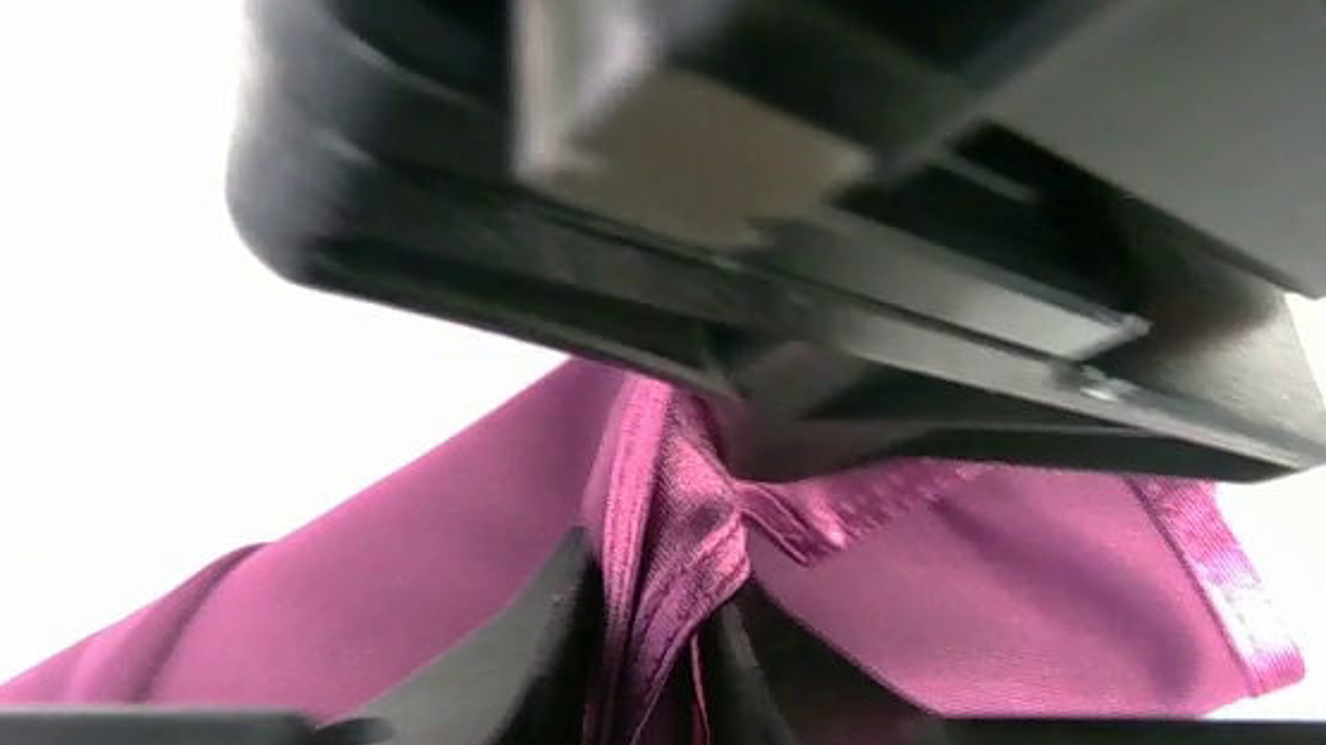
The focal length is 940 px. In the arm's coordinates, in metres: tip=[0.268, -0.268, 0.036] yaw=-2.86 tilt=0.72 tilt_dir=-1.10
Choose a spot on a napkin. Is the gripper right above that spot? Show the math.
Napkin: pixel (665, 583)
Spot straight below the gripper: (640, 557)
Offset right in the image: about 0.007 m
Offset up in the image: about 0.003 m
Image right, in the arm's axes = (cos(yaw), sin(yaw)) = (cos(-2.86), sin(-2.86)) = (-0.961, -0.278)
Image up, in the arm's axes = (-sin(yaw), cos(yaw)) = (0.278, -0.961)
Move = offset right * image right + offset up * image up = 0.007 * (-0.961, -0.278) + 0.003 * (0.278, -0.961) = (-0.006, -0.005) m
Target = tip + move = (0.268, -0.268) + (-0.006, -0.005) = (0.262, -0.273) m
Distance to move = sqrt((-0.006)^2 + (-0.005)^2) = 0.008 m
Lined up (within 0.02 m)? 0.008 < 0.02, so yes
